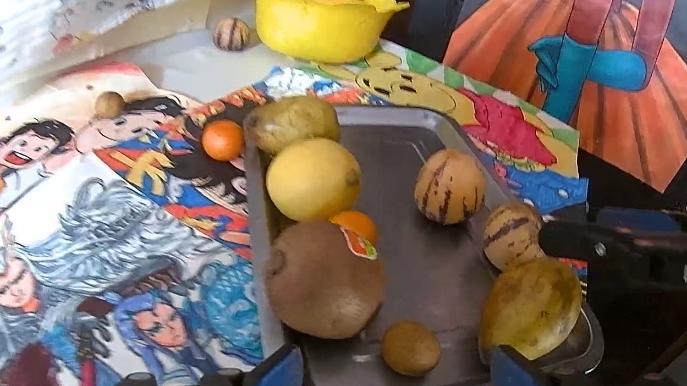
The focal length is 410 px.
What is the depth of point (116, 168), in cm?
23.6
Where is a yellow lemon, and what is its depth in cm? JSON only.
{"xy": [314, 178], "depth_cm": 23.0}
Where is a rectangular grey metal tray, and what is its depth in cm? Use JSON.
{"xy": [393, 135], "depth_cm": 37.5}
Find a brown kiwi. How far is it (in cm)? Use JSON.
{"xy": [324, 281], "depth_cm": 17.5}
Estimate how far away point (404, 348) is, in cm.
19.2
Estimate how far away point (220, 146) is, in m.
0.277
